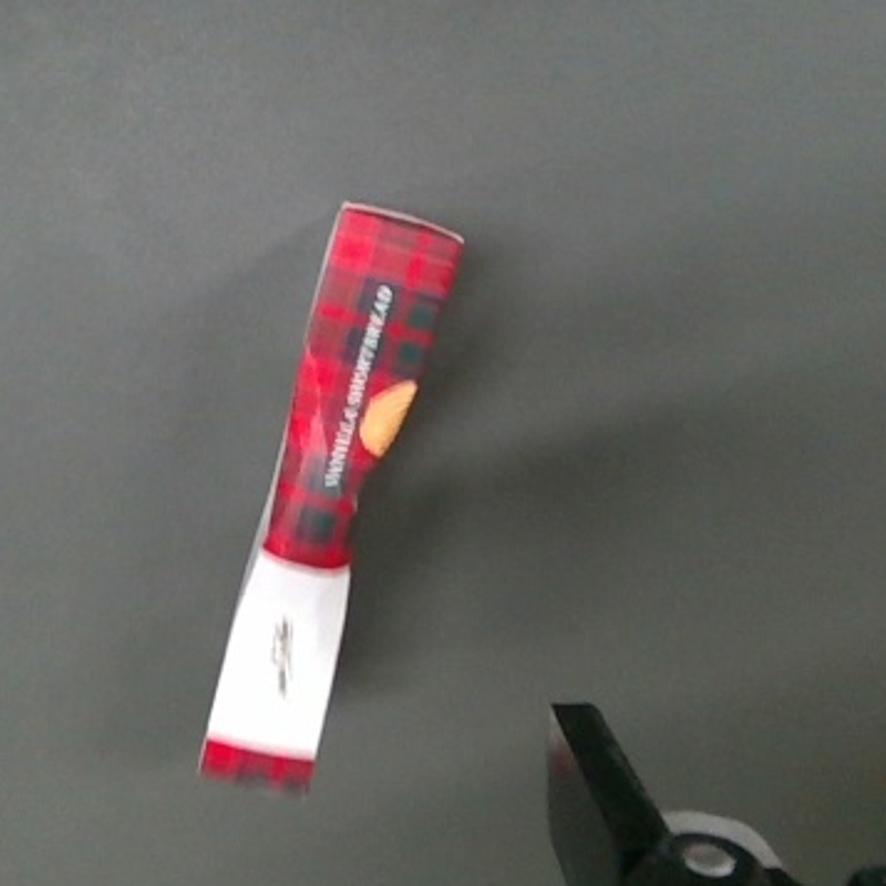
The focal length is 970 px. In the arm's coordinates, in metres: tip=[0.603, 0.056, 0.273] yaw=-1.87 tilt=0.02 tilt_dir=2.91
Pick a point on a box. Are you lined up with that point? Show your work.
Box: at (331, 492)
Where the gripper would land: (292, 468)
Offset right in the picture ≈ 0.014 m
Offset up in the picture ≈ -0.007 m
Picture right, in the arm's axes = (cos(yaw), sin(yaw)) = (cos(-1.87), sin(-1.87)) = (-0.295, -0.956)
Picture up, in the arm's axes = (-sin(yaw), cos(yaw)) = (0.956, -0.295)
Move = offset right × picture right + offset up × picture up = 0.014 × (-0.295, -0.956) + (-0.007) × (0.956, -0.295) = (-0.011, -0.011) m
New position = tip + move = (0.603, 0.056) + (-0.011, -0.011) = (0.592, 0.045) m
Distance to move = √((-0.011)² + (-0.011)²) = 0.016 m
Lined up (within 0.02 m)? 0.016 < 0.02, so yes
